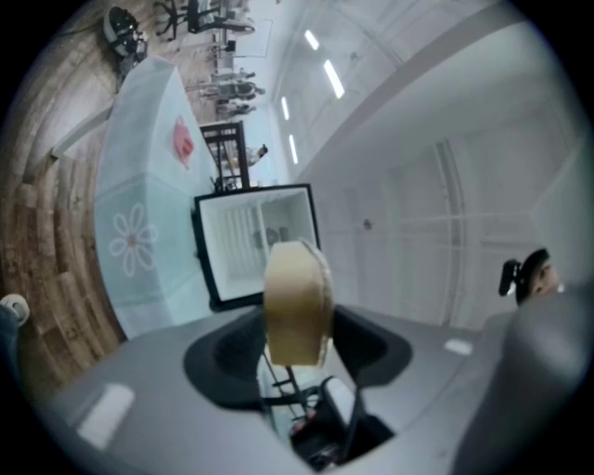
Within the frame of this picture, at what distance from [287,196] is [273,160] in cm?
407.5

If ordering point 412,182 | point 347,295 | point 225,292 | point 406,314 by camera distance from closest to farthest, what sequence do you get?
point 225,292, point 412,182, point 406,314, point 347,295

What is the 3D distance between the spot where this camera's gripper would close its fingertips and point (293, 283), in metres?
0.03

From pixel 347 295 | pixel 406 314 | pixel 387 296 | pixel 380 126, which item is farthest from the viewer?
pixel 347 295

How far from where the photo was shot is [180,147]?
1.047ft

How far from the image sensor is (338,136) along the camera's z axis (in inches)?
58.29

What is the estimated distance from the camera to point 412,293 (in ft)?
6.97

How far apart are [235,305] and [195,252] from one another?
0.24 meters

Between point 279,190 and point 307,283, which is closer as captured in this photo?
point 307,283

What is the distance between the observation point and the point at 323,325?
0.09 meters

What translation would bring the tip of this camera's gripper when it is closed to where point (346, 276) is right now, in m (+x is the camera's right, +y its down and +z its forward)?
(1.365, 1.046, 3.655)

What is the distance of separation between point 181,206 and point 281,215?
1.525ft

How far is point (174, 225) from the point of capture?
0.32 metres

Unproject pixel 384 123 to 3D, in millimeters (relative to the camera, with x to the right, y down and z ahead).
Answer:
(906, -1191, 1083)

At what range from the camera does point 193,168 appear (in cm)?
49.2

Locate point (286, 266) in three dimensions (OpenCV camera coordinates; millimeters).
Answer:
(-9, 21, 100)

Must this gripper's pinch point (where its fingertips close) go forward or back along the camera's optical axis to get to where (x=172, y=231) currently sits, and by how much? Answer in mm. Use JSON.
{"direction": "forward", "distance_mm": 189}

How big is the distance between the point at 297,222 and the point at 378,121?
4.670 ft

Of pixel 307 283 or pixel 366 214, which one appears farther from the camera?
pixel 366 214

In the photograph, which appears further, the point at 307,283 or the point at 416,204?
the point at 416,204

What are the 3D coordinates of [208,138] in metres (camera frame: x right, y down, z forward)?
(-0.828, -0.913, 1.001)

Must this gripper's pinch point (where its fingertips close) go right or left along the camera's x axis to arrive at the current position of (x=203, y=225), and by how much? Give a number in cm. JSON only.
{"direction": "left", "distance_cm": 34.3}

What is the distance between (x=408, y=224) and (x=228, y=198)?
2.73m

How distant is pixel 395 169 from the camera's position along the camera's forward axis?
6.847 feet

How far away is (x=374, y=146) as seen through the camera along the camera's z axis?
1506 mm

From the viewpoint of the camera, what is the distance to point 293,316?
0.298 ft

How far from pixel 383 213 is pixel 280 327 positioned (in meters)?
3.02
